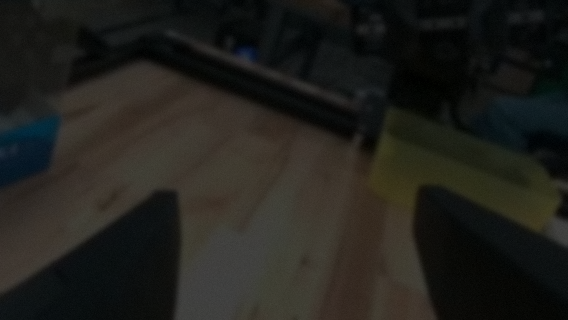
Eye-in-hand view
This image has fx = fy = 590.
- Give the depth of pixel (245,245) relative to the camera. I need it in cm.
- Depth: 45.7 centimeters.
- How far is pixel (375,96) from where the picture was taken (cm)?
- I'd estimate 84.3 centimeters.
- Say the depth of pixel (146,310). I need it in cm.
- Somewhere near 8.2 centimeters.
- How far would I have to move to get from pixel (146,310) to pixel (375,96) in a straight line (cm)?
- Estimated: 78.3 centimeters.
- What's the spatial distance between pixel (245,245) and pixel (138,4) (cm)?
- Best guess: 391.5 centimeters.
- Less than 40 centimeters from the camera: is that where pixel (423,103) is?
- No.
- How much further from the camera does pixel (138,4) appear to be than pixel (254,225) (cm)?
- 357.0 centimeters, approximately.
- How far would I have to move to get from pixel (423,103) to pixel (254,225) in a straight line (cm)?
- I'd say 33.6 centimeters.
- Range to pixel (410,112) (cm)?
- Looks like 71.4 centimeters.
